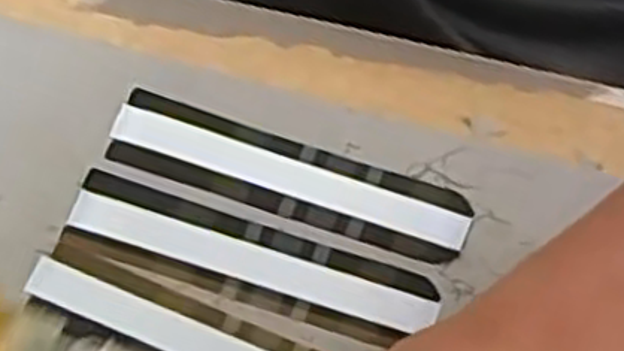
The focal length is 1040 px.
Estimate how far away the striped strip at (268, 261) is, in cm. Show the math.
Edge pixels: (79, 198), (436, 317)
Actual span ~ 14.1 cm
Span in the image = sqrt((436 - 79)**2 + (317 - 198)**2) = 376 px
Depth = focal length * actual span / span in the image = 1040 * 14.1 / 376 = 39.0 cm
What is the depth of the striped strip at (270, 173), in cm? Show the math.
Edge pixels: (119, 112), (468, 231)
Actual span ~ 14.3 cm
Span in the image = sqrt((468 - 119)**2 + (231 - 112)**2) = 369 px
Depth = focal length * actual span / span in the image = 1040 * 14.3 / 369 = 40.3 cm
